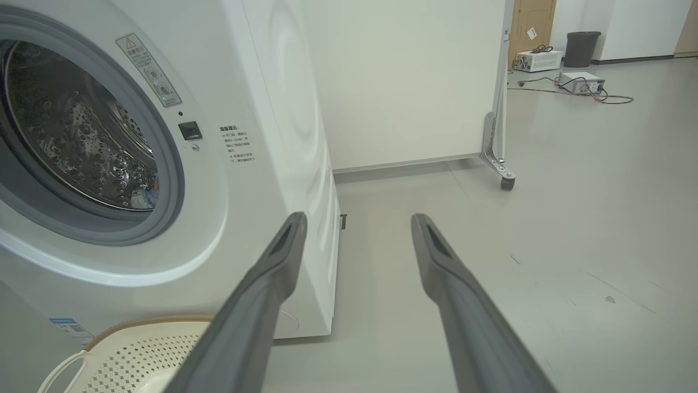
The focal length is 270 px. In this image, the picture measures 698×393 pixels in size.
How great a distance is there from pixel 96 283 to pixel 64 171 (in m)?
0.23

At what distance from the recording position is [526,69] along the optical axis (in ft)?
8.10

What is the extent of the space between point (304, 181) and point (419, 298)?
0.40 meters

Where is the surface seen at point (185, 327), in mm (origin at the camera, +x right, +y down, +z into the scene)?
(-313, 211, 505)

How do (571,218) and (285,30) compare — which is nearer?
(285,30)

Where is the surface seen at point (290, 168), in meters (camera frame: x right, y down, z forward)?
(-0.088, -0.072, 0.403)

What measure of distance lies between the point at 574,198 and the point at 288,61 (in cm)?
96.1

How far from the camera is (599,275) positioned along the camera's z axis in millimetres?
617

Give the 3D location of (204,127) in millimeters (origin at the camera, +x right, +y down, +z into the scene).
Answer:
(-177, -109, 325)

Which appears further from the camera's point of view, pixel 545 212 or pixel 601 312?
pixel 545 212

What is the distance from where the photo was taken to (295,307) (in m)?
0.50

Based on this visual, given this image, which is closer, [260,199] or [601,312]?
[260,199]

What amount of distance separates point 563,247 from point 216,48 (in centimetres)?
87.3

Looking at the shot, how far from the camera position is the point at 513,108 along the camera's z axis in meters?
1.70

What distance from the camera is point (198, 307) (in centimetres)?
50.1

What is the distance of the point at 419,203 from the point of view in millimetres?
975

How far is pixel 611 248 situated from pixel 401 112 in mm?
738

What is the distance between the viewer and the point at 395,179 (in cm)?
115.9

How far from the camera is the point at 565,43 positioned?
8.478 ft

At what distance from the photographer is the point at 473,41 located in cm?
84.6

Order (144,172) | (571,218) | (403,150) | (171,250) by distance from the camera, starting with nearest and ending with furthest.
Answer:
(171,250) < (144,172) < (571,218) < (403,150)

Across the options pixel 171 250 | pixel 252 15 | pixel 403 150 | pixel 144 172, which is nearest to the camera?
pixel 252 15

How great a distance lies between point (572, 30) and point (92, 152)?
149.31 inches
